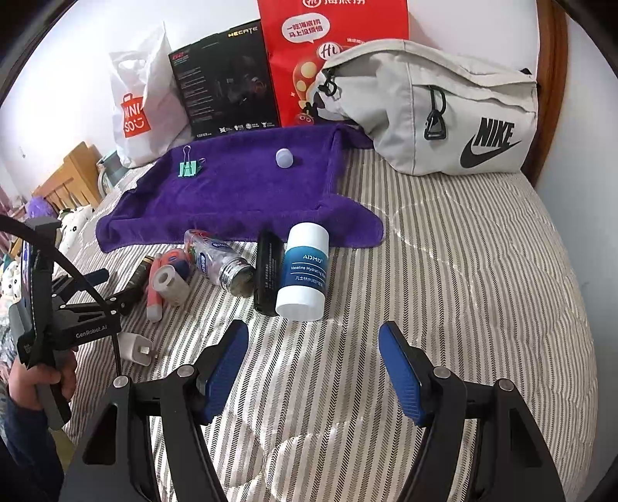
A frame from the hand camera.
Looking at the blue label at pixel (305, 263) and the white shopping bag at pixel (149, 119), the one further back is the white shopping bag.
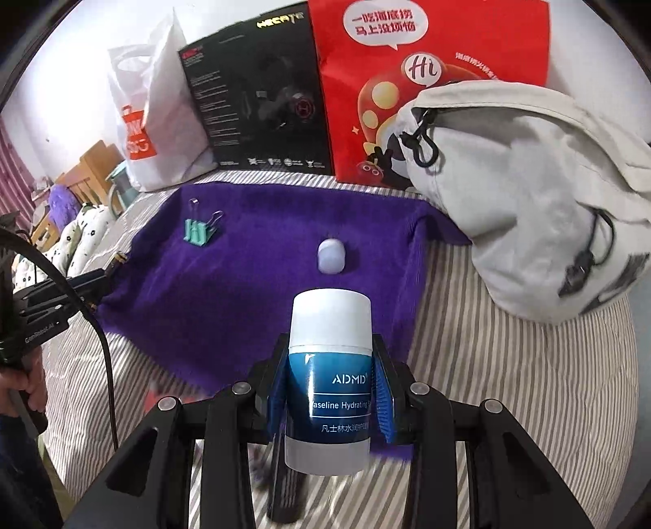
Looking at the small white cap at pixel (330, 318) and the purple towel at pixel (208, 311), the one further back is the purple towel.
